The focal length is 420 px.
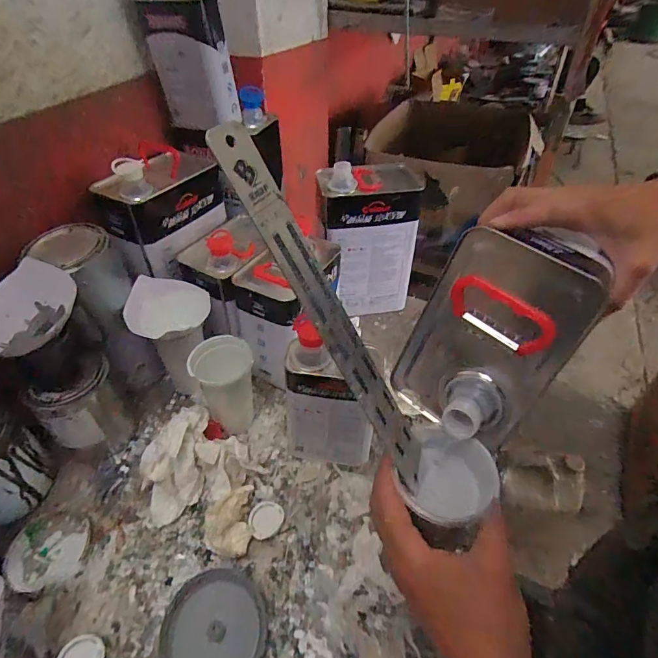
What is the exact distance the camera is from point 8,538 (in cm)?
52.5

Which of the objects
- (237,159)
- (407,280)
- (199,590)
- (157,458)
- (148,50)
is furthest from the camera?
(407,280)

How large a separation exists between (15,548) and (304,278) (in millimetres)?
535

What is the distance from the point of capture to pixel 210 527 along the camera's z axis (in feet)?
1.652

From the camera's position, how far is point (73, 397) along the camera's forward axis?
52.7cm

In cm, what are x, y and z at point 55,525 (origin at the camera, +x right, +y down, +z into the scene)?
(-34.4, 24.5, 53.8)

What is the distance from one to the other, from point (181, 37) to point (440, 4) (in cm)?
56.9

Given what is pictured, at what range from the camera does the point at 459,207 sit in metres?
1.002

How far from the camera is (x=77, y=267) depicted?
1.685 feet

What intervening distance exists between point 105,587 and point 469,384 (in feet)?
1.528

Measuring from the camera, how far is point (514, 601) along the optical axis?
262 millimetres

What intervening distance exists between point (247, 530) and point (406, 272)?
0.498 metres

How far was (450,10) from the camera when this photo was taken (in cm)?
82.7

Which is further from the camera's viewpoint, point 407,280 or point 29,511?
point 407,280

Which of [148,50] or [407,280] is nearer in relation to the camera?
[148,50]

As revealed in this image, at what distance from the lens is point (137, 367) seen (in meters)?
0.662

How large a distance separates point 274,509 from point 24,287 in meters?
0.406

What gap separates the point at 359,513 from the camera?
56.0 cm

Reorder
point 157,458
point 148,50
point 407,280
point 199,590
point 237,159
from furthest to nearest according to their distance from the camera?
point 407,280
point 148,50
point 157,458
point 199,590
point 237,159

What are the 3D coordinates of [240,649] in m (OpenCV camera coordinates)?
(-0.090, 0.320, 0.443)

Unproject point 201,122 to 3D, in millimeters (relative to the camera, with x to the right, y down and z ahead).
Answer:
(-211, -342, 666)

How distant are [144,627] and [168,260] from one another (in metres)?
0.457

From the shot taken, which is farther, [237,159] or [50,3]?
[50,3]
